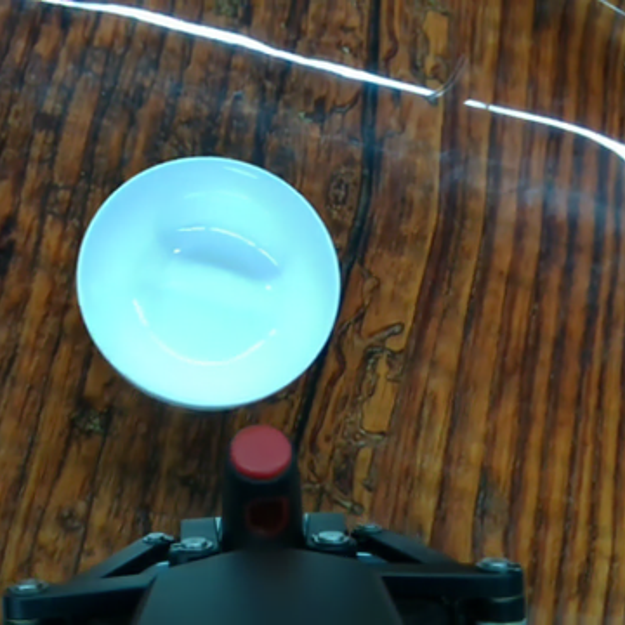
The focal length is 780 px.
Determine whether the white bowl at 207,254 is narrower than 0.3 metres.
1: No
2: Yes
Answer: 2
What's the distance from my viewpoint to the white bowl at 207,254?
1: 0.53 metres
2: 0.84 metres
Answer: 1
